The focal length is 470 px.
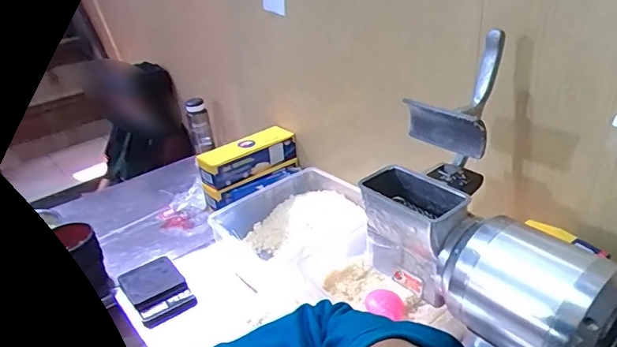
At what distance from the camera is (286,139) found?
4.270 ft

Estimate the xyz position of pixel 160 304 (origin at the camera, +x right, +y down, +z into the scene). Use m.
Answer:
(-0.320, 0.283, 1.013)

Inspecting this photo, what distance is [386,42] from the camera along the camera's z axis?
1.089 metres

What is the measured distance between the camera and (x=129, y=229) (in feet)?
4.352

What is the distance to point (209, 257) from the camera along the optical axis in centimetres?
117.9

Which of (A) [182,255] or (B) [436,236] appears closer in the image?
(B) [436,236]

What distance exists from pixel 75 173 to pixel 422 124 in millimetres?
1758

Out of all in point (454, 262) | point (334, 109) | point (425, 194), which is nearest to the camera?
point (454, 262)

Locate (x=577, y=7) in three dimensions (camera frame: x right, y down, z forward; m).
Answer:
(0.393, -0.242, 0.682)

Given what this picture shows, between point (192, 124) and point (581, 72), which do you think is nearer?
point (581, 72)

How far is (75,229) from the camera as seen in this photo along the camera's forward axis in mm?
1110

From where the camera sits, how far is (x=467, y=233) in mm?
663

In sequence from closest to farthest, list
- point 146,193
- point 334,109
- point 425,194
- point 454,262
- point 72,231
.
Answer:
point 454,262
point 425,194
point 72,231
point 334,109
point 146,193

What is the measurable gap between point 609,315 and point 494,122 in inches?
15.06

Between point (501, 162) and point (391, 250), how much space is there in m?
0.266

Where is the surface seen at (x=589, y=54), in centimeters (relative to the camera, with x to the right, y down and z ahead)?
(41.7, -17.7, 69.3)

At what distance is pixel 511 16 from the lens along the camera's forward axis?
0.748 meters

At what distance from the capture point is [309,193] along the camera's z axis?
128.2 centimetres

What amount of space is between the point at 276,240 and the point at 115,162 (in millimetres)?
1022

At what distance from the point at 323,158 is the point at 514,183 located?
0.640m

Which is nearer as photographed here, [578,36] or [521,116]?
[578,36]

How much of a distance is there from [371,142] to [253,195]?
35.2 centimetres

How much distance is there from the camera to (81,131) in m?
2.398
